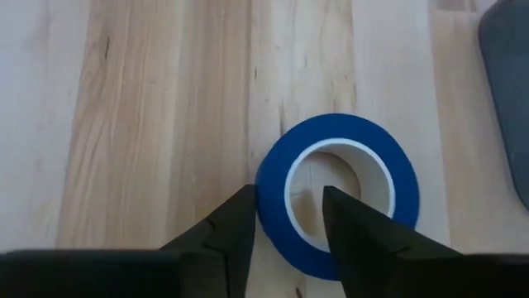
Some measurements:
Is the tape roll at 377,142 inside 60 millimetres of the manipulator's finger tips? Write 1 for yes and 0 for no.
1
